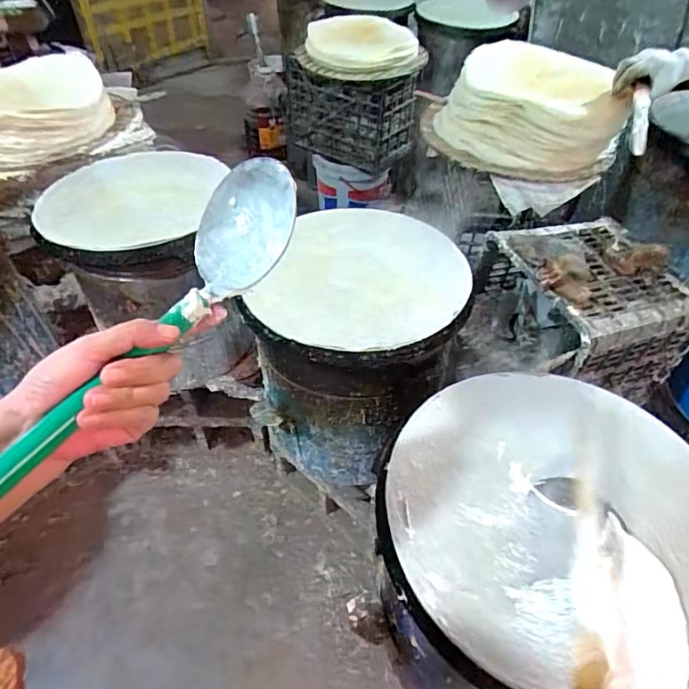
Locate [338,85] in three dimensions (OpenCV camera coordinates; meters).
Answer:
(-0.019, -0.845, 1.615)

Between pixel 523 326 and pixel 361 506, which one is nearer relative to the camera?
pixel 523 326

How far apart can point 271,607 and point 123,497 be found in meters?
0.565

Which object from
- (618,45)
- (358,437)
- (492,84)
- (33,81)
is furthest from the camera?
(618,45)

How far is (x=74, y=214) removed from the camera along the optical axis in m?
0.970

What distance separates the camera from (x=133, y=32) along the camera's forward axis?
2.343 meters

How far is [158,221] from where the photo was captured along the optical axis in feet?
3.081

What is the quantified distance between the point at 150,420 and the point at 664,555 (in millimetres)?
520

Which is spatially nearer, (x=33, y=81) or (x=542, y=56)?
(x=542, y=56)

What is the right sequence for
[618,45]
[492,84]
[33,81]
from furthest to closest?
1. [618,45]
2. [33,81]
3. [492,84]

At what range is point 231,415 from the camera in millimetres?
1424

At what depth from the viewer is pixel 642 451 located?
590 millimetres

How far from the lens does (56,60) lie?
1.149m

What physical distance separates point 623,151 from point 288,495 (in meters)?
1.254

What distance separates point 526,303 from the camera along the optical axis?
3.414 feet

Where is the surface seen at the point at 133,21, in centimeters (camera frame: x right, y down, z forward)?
(-95.5, -145.8, 224.0)

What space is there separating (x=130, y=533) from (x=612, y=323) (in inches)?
54.23

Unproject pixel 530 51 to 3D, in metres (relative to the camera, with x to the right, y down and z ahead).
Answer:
(0.360, -0.567, 0.957)

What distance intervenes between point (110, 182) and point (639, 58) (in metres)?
1.049

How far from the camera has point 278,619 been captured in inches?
51.74

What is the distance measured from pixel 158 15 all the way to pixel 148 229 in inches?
78.52

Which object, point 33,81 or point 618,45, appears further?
point 618,45

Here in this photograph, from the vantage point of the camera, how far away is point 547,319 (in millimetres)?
1010
